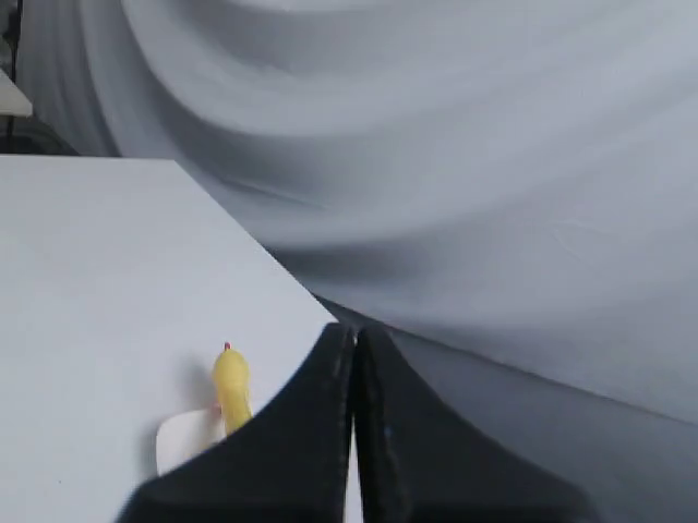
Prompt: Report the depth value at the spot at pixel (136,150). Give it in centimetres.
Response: Roughly 121 cm.

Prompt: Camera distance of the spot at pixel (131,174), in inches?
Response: Roughly 37 in.

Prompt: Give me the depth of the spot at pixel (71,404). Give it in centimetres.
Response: Roughly 52 cm.

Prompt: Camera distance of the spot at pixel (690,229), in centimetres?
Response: Roughly 69 cm.

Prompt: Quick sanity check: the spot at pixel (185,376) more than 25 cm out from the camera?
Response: Yep.

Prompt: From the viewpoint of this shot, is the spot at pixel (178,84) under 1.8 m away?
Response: Yep.

